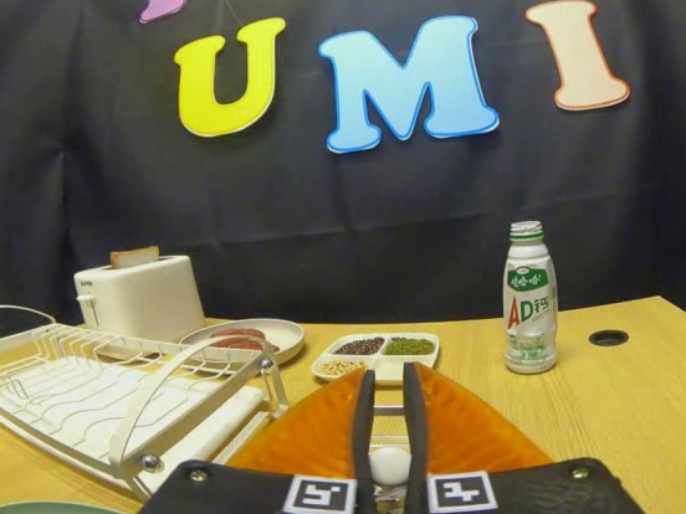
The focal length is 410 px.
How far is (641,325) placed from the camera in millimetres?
452

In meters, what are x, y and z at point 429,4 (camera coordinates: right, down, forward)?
(0.166, -0.599, 0.678)

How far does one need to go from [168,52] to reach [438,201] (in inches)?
31.35

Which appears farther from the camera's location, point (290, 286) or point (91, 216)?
point (91, 216)

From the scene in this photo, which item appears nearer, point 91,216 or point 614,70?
point 614,70

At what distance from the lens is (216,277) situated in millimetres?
890

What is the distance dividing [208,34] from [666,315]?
114.9 centimetres

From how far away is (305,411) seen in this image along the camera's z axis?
0.112 metres

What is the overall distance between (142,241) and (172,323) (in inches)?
15.04

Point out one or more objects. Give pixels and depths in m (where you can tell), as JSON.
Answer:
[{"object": "orange basket", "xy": [457, 435], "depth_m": 0.093}, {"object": "white spoon", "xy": [390, 464]}, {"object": "dish rack", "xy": [109, 391]}]

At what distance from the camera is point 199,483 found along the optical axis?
0.069 meters

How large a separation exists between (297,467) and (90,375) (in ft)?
1.629

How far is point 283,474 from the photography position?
75 mm

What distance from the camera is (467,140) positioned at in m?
0.704

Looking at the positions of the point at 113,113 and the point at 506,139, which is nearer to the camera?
the point at 506,139

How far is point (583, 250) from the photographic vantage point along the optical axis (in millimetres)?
658

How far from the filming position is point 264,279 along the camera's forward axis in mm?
860

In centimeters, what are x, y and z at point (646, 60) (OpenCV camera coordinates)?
(59.8, -43.5, 54.8)
